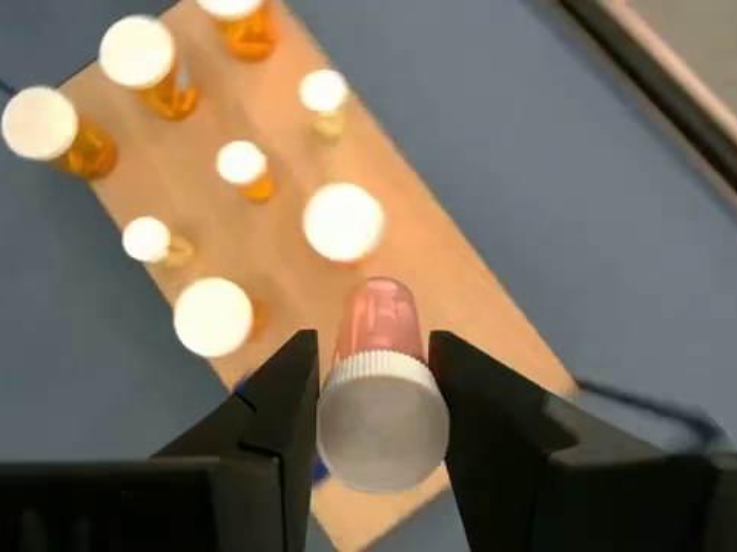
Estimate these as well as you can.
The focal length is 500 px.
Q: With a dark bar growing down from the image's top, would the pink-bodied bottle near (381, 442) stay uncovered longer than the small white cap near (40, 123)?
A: Yes
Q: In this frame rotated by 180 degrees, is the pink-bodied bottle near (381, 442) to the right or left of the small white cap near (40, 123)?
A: Left
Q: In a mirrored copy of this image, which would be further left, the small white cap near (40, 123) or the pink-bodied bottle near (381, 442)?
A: The pink-bodied bottle
